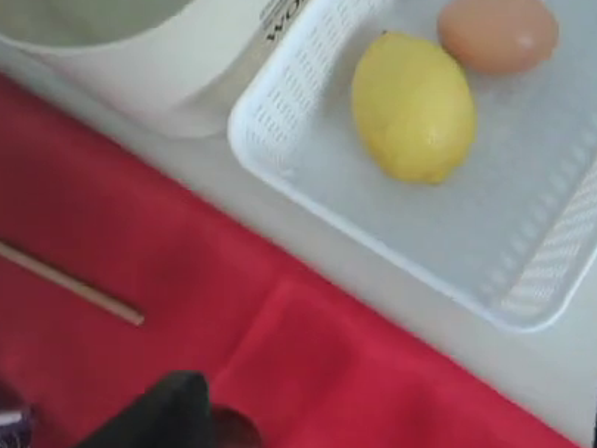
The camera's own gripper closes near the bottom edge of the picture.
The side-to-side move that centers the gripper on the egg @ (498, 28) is 5 cm right.
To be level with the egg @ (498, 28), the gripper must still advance 24 cm.
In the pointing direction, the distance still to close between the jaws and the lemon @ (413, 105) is 21 cm.
